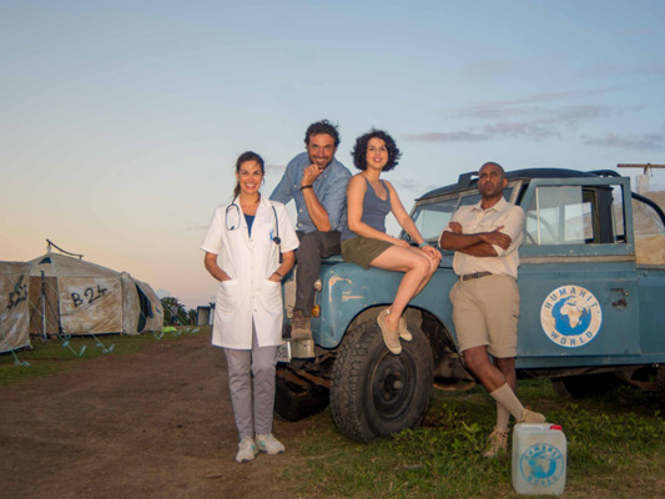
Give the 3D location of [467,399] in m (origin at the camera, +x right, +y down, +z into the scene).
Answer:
(1.60, 1.78, 7.80)

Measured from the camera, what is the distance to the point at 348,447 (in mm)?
4944

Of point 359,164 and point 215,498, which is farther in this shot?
point 359,164

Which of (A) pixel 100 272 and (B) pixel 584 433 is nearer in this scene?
(B) pixel 584 433

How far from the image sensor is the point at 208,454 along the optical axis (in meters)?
5.05

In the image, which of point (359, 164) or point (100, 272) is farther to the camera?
point (100, 272)

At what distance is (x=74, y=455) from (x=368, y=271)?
262cm

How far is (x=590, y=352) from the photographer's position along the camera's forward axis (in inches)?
212

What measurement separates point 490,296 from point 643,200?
116 inches

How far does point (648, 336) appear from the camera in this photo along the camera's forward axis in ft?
18.6

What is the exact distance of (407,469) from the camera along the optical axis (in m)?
4.17

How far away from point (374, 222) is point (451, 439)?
67.7 inches

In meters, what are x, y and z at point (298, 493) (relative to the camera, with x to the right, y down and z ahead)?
(-0.20, 1.42, 3.86)

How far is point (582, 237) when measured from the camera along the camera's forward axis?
5.84 metres

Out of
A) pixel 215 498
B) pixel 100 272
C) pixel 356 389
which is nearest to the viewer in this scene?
pixel 215 498

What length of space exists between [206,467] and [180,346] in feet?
50.8

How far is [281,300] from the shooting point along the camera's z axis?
494 centimetres

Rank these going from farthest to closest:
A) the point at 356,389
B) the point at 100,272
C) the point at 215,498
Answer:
the point at 100,272, the point at 356,389, the point at 215,498

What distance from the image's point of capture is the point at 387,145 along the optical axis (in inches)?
209

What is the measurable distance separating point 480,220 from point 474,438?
5.27 feet

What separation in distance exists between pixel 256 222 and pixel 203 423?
2.58 metres

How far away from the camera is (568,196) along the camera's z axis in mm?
5889

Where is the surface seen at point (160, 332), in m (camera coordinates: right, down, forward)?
(-7.25, 3.50, 28.05)
